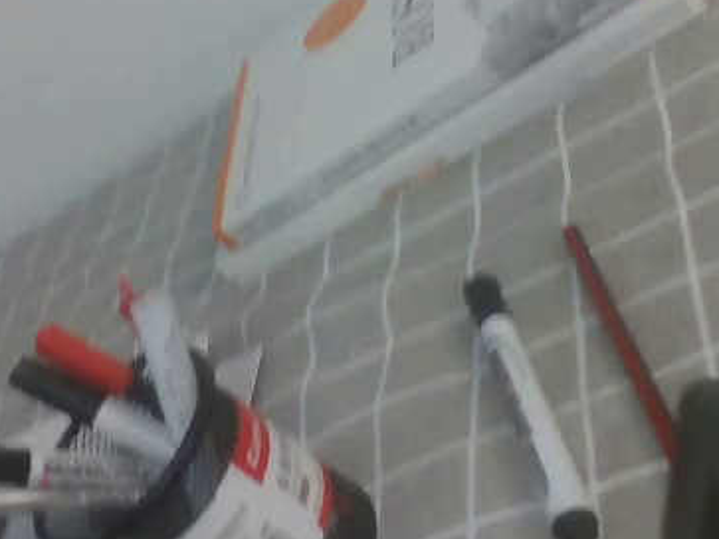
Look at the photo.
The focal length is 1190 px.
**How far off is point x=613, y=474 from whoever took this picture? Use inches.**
15.9

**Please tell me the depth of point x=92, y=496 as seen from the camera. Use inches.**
17.4

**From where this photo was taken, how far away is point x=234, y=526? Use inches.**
16.4

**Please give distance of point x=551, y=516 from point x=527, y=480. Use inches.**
1.4

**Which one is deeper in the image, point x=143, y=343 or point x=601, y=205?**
point x=601, y=205

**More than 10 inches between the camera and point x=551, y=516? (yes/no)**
Yes

